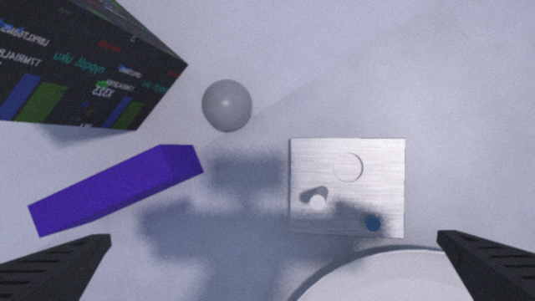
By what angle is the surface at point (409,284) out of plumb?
Around 90°
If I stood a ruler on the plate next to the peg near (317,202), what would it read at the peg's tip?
Around 6 cm
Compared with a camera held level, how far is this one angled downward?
Around 80°
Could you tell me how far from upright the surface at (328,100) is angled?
Around 90°
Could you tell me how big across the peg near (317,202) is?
Around 1 cm
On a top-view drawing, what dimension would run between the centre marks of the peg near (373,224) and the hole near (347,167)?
Around 4 cm
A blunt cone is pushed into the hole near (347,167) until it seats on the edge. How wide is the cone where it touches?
Around 2 cm
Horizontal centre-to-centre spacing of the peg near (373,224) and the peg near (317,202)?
Around 4 cm
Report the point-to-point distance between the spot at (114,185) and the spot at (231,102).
Around 10 cm
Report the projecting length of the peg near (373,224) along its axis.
Around 1 cm
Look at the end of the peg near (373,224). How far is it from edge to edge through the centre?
Around 1 cm
